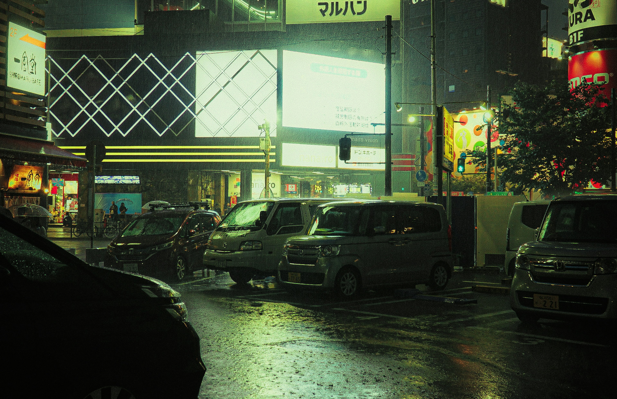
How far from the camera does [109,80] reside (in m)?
39.0

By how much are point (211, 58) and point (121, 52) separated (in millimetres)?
6479

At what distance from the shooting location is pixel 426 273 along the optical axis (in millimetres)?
12461

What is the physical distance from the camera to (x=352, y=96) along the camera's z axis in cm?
3950

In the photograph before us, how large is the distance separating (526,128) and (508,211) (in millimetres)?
11140

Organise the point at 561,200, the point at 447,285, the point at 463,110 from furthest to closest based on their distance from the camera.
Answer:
the point at 463,110 → the point at 447,285 → the point at 561,200

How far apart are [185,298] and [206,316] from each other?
225 cm

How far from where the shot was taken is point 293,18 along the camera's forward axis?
139 feet

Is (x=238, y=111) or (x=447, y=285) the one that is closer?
(x=447, y=285)

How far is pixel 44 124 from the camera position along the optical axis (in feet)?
68.5

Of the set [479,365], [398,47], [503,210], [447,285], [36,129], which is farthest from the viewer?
[398,47]

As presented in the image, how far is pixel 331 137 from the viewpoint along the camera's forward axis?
39.1m

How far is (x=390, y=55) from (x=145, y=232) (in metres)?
10.9

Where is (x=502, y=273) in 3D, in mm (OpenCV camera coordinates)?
(5653, 2154, 16312)

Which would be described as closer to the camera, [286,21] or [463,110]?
[286,21]

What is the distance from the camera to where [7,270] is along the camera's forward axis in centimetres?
279

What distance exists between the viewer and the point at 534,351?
7027mm

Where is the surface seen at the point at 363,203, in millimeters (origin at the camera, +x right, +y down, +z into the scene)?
(1173, 90, 11977)

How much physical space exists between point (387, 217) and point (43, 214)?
1101 centimetres

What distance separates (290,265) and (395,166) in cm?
5433

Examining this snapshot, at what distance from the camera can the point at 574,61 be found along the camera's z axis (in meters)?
50.7

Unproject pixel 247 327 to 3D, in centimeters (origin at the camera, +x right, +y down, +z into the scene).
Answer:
(-92, 195, 852)
